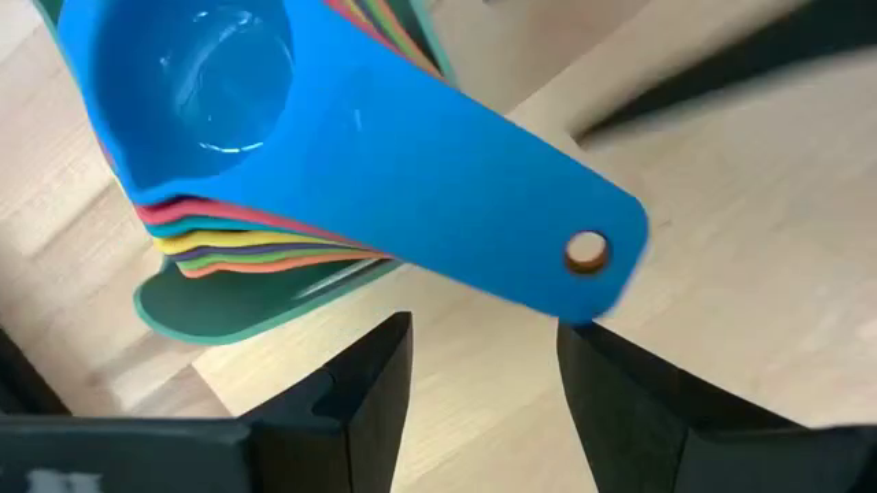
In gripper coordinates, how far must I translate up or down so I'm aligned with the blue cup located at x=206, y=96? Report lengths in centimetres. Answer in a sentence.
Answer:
The up/down offset of the blue cup located at x=206, y=96 from the tool axis, in the gripper's own frame, is 5.4 centimetres up.
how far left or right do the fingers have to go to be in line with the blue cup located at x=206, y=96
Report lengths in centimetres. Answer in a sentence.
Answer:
Centering the tool tip on the blue cup located at x=206, y=96 calls for a sideways translation of 6.8 centimetres to the left.
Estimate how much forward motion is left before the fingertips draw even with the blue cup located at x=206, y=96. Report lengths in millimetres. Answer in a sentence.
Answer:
Along the gripper's pointing direction, the blue cup located at x=206, y=96 lies ahead of the fingertips by 18 millimetres.
